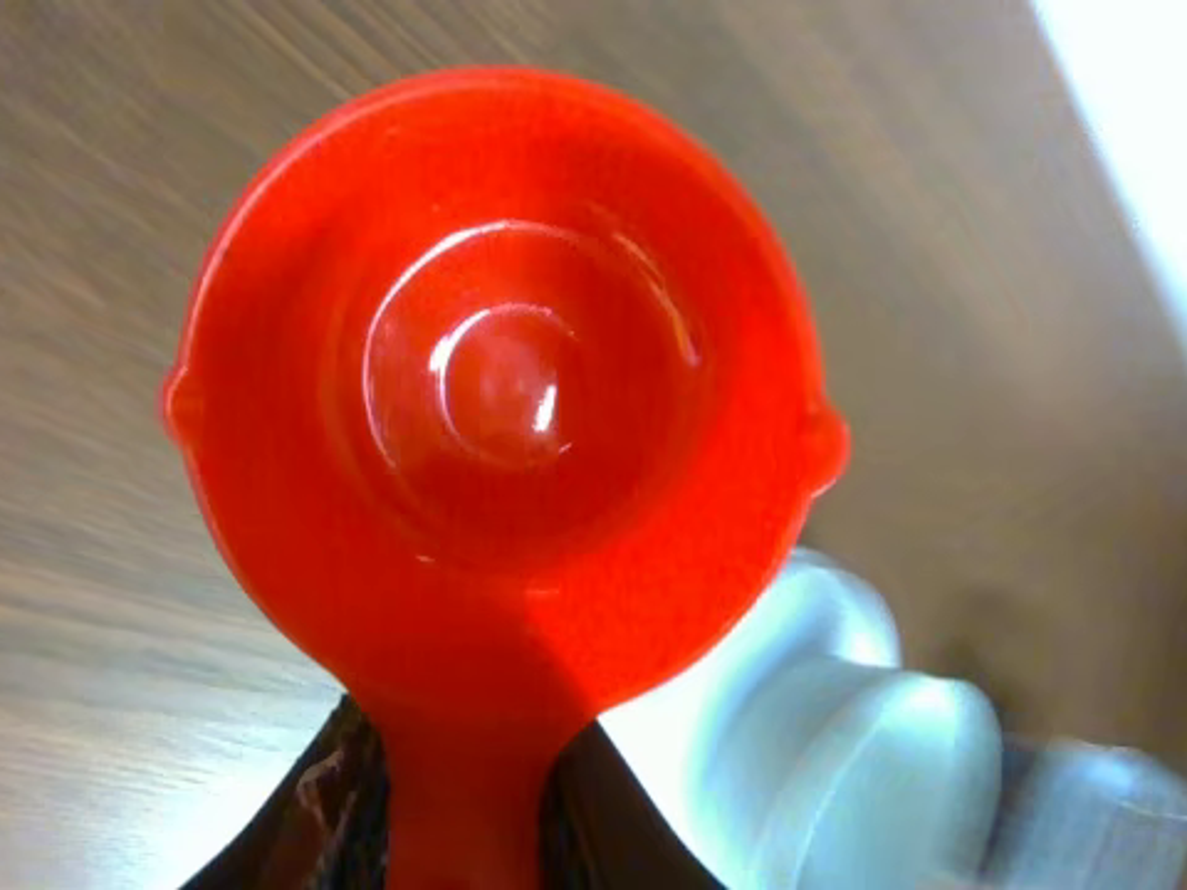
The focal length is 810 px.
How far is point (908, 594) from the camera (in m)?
0.406
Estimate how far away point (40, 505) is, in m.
0.187
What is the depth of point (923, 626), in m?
0.420
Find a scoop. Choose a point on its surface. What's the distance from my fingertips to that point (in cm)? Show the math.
Where the fingertips would meet: at (472, 731), depth ≈ 9.5 cm
Scoop: at (510, 431), depth ≈ 9.7 cm
Forward = object depth - fingertip depth = 9.7 - 9.5 = 0.2 cm
Right of the fingertips ≈ 0.5 cm
Down from the fingertips ≈ -3.6 cm
Distance = √(forward² + right² + down²) = √(0.2² + 0.5² + (-3.6)²) = 3.6 cm
